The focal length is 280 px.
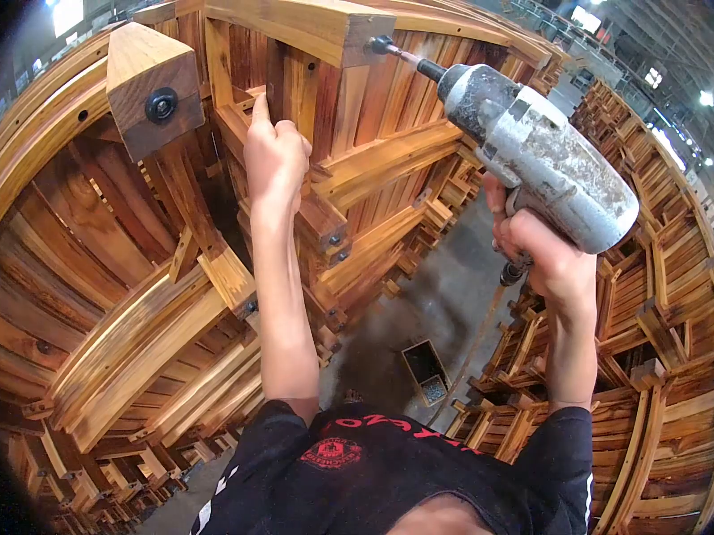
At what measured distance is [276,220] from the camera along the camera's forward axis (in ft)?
0.72

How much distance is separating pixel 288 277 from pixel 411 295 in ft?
5.03

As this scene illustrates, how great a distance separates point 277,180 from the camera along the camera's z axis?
0.701ft

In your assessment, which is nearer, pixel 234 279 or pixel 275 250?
pixel 275 250

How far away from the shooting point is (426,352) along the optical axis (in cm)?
147.1

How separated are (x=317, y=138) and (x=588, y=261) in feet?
1.19

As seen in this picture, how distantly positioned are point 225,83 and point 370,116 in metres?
0.33

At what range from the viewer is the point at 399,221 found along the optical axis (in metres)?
0.79

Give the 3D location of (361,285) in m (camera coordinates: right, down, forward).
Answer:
(0.015, 0.067, 1.041)

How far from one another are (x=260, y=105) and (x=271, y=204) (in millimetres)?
128

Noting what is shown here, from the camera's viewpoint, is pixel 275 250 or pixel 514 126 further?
pixel 275 250

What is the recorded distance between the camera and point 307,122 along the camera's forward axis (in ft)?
0.87

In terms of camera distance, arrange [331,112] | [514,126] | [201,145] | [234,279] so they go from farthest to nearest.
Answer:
[201,145], [331,112], [234,279], [514,126]

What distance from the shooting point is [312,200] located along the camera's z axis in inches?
14.71

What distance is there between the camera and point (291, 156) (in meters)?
0.22

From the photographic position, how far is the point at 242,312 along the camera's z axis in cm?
30.8

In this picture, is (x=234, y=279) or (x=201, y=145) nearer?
(x=234, y=279)

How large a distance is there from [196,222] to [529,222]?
288mm

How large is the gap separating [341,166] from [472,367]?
5.035 feet

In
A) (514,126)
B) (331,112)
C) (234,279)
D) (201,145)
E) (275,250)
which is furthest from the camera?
(201,145)

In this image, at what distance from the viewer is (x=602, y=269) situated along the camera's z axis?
35.22 inches

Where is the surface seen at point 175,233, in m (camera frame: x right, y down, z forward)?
(-0.228, -0.040, 0.285)

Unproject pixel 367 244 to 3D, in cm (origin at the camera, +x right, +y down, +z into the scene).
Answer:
(2.9, -6.2, 72.7)
